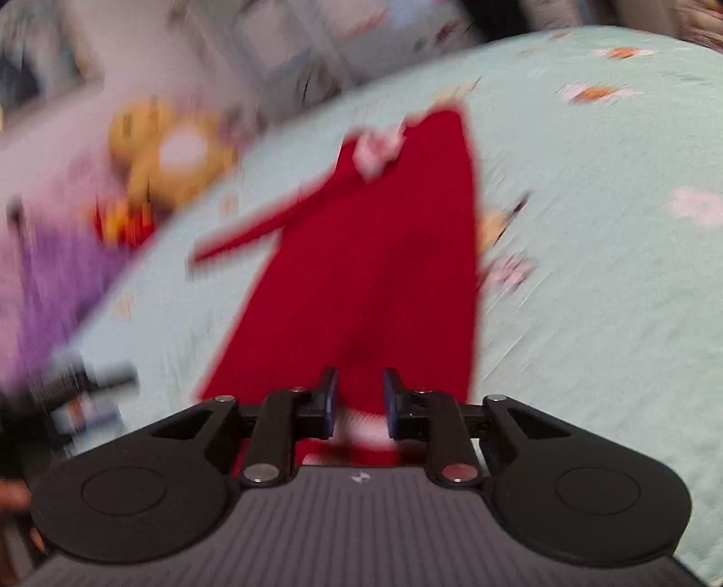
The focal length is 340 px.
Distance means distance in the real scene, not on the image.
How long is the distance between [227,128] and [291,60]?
2.812 feet

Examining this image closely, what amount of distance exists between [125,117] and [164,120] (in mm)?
190

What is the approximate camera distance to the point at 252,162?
45.16 inches

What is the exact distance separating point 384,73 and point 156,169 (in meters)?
1.723

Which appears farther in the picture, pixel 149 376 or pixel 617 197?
pixel 149 376

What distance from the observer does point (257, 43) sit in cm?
194.5

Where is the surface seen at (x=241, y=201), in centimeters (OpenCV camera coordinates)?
(-29.6, -22.6, 75.6)

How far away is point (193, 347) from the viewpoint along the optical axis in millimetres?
348

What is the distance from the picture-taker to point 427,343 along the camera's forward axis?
185mm

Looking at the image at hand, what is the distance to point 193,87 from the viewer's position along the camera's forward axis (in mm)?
1734

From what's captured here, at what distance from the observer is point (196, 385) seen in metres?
0.288

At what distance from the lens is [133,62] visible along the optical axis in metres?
1.281

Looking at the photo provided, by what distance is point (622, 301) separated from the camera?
15.2 cm

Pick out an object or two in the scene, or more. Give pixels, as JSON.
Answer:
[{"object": "red sweater", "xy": [383, 271]}]

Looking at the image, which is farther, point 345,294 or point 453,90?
point 453,90

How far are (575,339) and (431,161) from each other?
0.838ft

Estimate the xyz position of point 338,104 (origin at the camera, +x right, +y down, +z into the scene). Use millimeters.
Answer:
(-113, -828, 1301)
